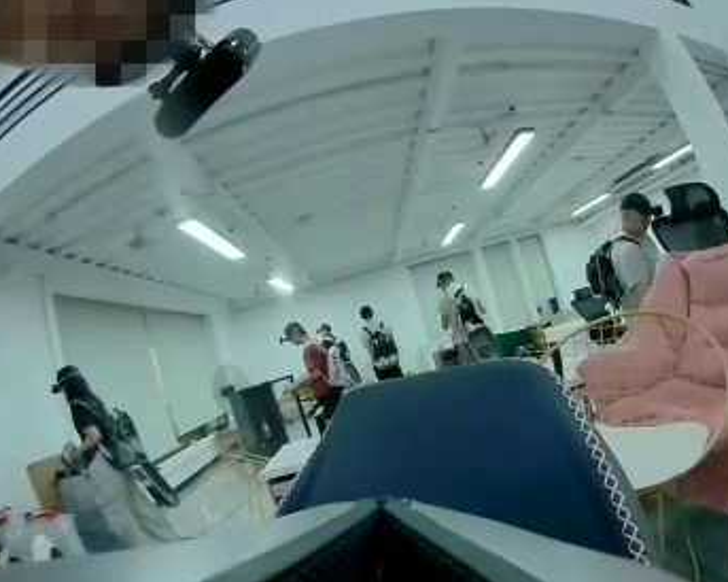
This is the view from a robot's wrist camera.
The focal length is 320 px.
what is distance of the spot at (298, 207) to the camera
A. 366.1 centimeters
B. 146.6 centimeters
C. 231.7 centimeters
A
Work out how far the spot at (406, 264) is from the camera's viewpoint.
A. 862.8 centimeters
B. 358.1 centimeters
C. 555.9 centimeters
C
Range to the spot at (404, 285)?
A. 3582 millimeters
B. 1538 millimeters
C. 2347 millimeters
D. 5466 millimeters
D
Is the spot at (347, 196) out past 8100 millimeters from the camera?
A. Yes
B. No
B
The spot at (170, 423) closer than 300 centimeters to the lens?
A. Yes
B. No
B
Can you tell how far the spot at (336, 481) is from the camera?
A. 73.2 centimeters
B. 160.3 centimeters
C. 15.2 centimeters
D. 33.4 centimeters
D
